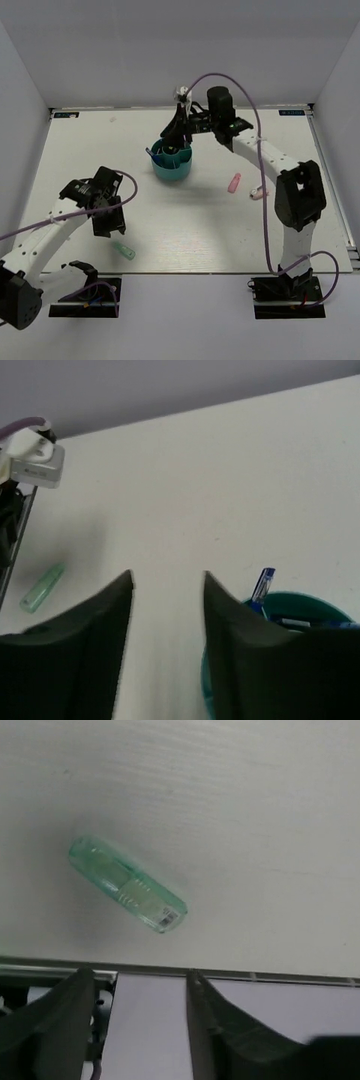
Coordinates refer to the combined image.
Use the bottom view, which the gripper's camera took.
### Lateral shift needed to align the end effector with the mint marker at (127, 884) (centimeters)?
left: 1.0 centimeters

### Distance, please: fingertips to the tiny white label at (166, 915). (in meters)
about 0.096 meters

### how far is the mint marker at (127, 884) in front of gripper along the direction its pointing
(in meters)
about 0.084 meters

